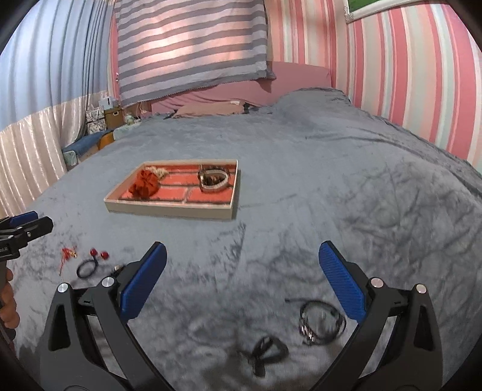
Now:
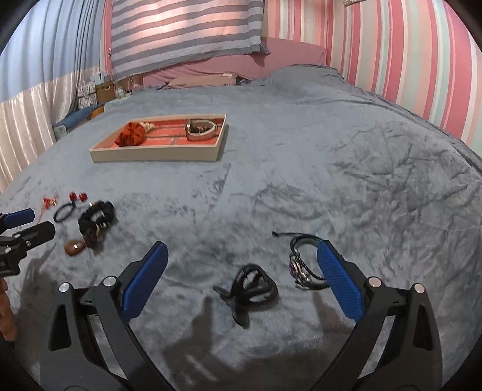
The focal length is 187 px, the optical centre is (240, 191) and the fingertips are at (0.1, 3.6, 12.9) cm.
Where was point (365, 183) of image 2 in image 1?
[372, 238]
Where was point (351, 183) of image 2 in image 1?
[359, 240]
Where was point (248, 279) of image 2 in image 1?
[265, 341]
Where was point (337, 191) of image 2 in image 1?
[345, 250]
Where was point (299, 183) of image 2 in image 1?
[310, 244]
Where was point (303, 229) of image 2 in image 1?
[312, 292]
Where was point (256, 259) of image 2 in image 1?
[271, 322]
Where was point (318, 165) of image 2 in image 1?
[328, 221]
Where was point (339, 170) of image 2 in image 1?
[348, 226]
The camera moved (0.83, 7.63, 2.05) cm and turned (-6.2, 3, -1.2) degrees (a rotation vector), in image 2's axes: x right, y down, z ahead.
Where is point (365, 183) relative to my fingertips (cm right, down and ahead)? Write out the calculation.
Same point in image 1: (372, 238)
Lens distortion: too large to triangulate
Estimated depth ≈ 27.6 cm
Right of the camera ≈ 22.1 cm
Down from the camera ≈ -1.4 cm
Offset = (right, down, depth) − fingertips = (22.1, -1.4, 27.6) − (0.1, 3.6, 12.9) = (22.0, -5.0, 14.7) cm
Is that point where the fingertips would close? no
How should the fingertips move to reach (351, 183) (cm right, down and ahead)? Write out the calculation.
Same point in image 1: (359, 240)
Lens distortion: too large to triangulate
Estimated depth ≈ 28.5 cm
Right of the camera ≈ 19.4 cm
Down from the camera ≈ -1.3 cm
Offset = (right, down, depth) − fingertips = (19.4, -1.3, 28.5) − (0.1, 3.6, 12.9) = (19.3, -4.9, 15.6) cm
Is that point where the fingertips would close? no
